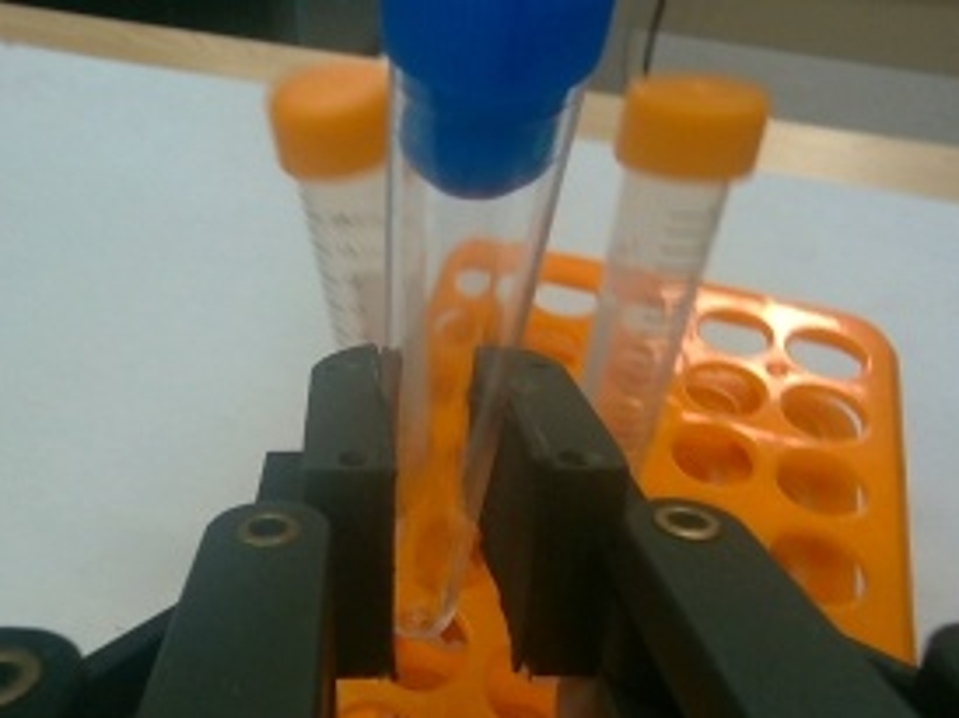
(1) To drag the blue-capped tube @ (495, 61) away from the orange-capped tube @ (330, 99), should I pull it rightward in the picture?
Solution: yes
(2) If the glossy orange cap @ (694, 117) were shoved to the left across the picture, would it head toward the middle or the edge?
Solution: the middle
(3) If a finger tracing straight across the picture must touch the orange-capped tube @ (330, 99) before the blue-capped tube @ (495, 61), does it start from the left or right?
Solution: left
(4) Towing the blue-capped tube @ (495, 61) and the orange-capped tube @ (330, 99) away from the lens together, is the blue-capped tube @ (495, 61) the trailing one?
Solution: yes
